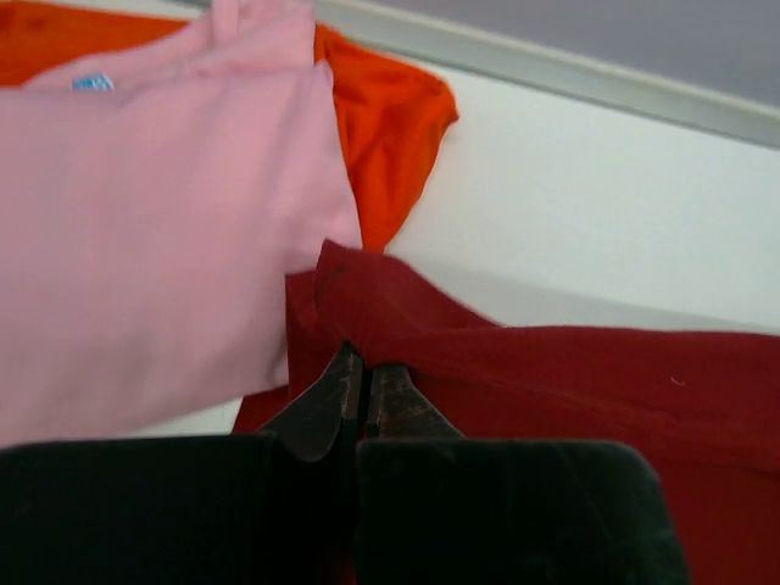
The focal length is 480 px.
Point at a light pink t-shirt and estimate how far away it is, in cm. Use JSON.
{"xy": [163, 198], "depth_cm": 22.7}
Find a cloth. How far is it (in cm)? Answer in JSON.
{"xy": [396, 110], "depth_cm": 29.4}
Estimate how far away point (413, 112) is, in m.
0.285
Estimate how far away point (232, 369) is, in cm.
23.8
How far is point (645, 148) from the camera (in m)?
0.345
